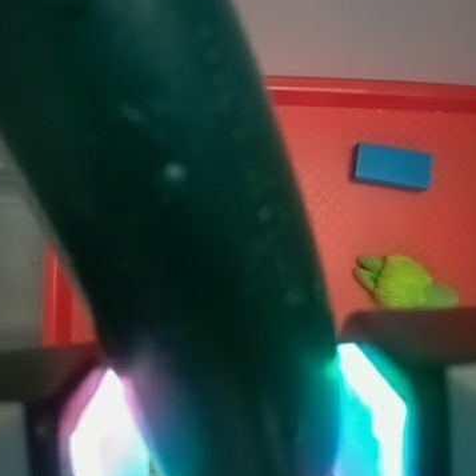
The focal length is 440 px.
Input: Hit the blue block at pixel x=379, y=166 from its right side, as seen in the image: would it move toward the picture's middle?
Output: yes
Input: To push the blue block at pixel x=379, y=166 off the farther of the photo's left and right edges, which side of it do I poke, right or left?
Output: right
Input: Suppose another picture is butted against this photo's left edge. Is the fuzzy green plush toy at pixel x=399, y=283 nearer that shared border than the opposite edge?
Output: no
